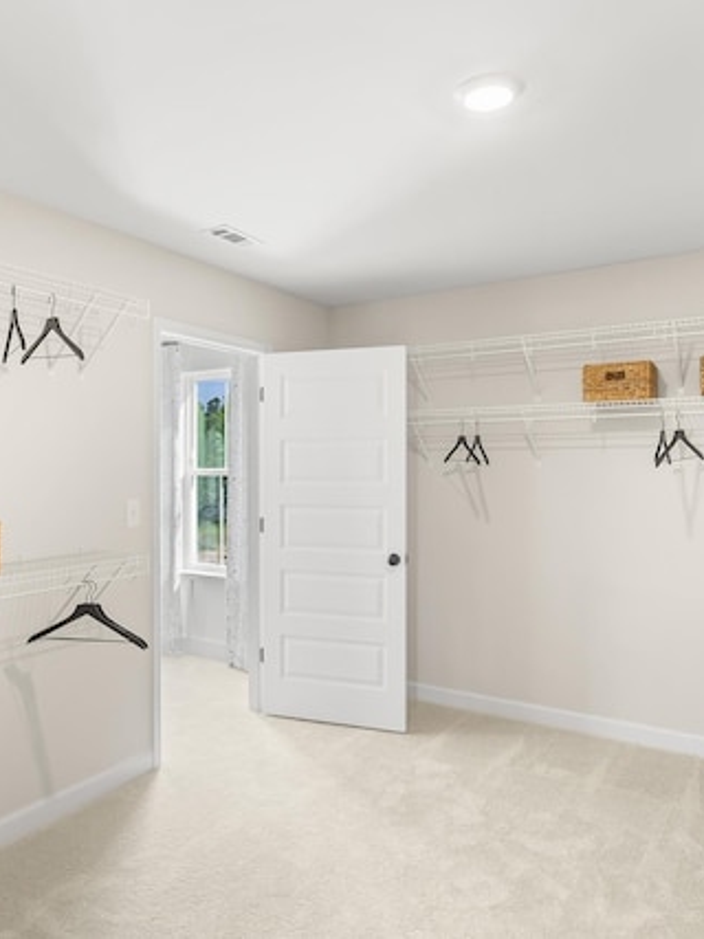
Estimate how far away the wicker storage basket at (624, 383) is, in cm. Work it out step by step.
Opposite edges: (581, 383), (658, 379)
Real size ≈ 38.0 cm
Apparent size = sqrt((658 - 581)^2 + (383 - 379)^2) = 77 px
Focal length ≈ 740 px
Depth = focal length * real size / apparent size = 740 * 38.0 / 77 = 365.2 cm
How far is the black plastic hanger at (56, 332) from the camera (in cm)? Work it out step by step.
Opposite edges: (20, 357), (86, 357)
Real size ≈ 24.7 cm
Apparent size = 86 - 20 = 66 px
Depth = focal length * real size / apparent size = 740 * 24.7 / 66 = 276.9 cm
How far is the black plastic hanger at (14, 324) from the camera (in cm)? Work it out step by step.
Opposite edges: (15, 286), (3, 363)
Real size ≈ 29.2 cm
Apparent size = sqrt((15 - 3)^2 + (363 - 286)^2) = 78 px
Depth = focal length * real size / apparent size = 740 * 29.2 / 78 = 277.0 cm
